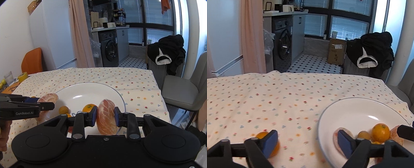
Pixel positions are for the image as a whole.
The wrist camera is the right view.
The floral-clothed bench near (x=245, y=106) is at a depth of 288 mm.
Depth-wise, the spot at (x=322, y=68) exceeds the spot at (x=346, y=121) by 1982 mm.
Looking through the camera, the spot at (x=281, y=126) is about 256 mm away.
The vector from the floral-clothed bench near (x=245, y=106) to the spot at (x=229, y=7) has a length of 872 mm.
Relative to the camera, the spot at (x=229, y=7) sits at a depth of 738 mm.
